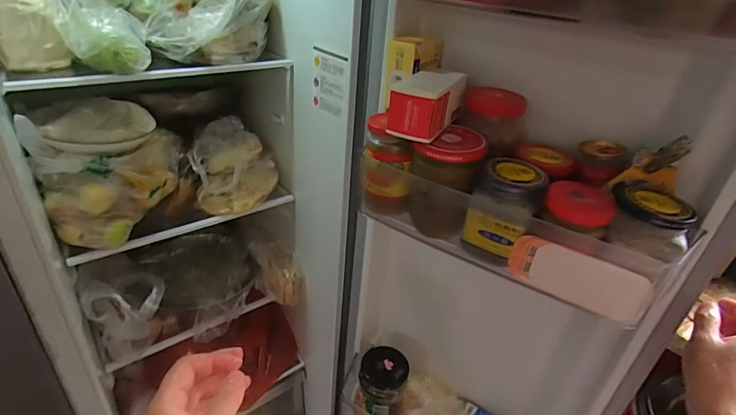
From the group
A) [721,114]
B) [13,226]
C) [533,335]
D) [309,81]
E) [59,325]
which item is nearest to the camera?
[721,114]

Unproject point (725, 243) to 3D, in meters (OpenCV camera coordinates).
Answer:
(0.369, 0.037, 0.432)

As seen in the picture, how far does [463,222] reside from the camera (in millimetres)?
476

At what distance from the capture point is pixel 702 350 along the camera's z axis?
1.346 feet

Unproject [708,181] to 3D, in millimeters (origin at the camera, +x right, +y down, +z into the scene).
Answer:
(338, -26, 415)

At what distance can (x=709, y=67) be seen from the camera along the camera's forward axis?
1.323 feet

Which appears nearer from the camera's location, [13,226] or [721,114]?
[721,114]

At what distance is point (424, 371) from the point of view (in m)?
0.834

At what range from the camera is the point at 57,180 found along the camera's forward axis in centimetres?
64.2

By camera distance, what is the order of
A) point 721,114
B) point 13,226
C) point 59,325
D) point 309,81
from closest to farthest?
point 721,114
point 13,226
point 59,325
point 309,81

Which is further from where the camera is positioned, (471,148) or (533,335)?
(533,335)

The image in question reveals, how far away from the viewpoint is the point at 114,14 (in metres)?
0.553

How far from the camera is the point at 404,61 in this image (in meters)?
0.504

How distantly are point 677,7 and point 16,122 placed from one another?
732 mm

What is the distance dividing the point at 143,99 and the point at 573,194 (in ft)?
2.348

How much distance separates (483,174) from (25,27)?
1.939 feet

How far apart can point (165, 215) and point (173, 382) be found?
507mm

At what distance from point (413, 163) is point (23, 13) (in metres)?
0.516

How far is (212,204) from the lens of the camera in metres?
0.794

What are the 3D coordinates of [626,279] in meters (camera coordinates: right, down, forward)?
(0.245, 0.068, 0.396)

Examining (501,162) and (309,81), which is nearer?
(501,162)

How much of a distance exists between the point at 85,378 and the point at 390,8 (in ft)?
2.123

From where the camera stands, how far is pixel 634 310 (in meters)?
0.405
